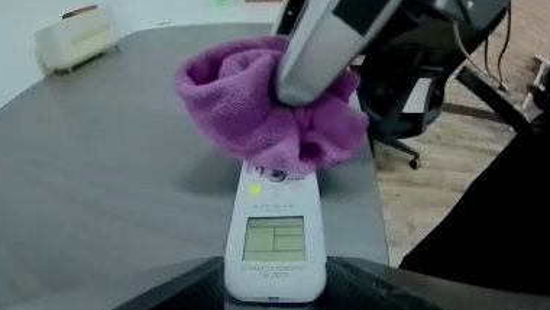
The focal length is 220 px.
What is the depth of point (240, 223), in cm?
10.8
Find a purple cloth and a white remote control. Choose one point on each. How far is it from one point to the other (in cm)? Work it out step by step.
Purple cloth: pixel (225, 87), depth: about 9.9 cm
White remote control: pixel (275, 246), depth: about 9.9 cm
Offset across the image: about 7.9 cm
Depth offset = 9.9 - 9.9 = 0.0 cm
Straight-line distance = sqrt(offset across the image^2 + depth offset^2) = sqrt(7.9^2 + 0.0^2) = 7.9 cm
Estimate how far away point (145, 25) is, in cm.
78.2
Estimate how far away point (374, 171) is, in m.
0.166
